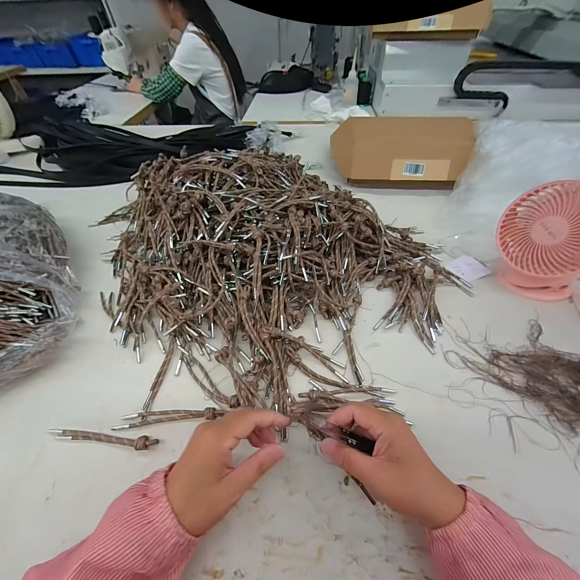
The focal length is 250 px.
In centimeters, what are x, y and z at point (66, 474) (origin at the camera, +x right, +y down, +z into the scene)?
(-27.2, 22.5, 30.7)

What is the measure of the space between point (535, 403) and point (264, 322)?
0.398 meters

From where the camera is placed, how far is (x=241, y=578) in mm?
249

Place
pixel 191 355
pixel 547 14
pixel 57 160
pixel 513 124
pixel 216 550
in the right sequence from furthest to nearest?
pixel 547 14, pixel 57 160, pixel 513 124, pixel 191 355, pixel 216 550

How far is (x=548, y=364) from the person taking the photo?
375mm

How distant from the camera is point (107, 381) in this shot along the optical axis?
0.395 m

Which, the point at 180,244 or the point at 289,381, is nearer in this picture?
the point at 289,381

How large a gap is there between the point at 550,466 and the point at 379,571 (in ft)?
0.799

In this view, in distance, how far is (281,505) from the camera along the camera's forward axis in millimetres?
286

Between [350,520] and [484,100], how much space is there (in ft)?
4.553

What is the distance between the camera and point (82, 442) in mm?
325

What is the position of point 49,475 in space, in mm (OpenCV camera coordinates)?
(-290, 223, 303)

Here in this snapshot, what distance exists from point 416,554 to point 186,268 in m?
0.511

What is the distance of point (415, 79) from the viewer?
3.114 feet

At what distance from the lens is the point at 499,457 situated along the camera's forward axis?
0.316m

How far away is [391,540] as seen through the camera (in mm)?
264

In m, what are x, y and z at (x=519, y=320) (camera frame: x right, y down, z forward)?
(0.391, 0.052, 0.428)

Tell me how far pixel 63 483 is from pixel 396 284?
557 millimetres

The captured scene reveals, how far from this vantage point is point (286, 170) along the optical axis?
61.9 centimetres

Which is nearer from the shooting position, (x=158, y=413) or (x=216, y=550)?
(x=216, y=550)

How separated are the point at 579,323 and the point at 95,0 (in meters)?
2.869

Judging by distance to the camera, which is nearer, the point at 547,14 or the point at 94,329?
the point at 94,329

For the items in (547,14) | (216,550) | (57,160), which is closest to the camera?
(216,550)
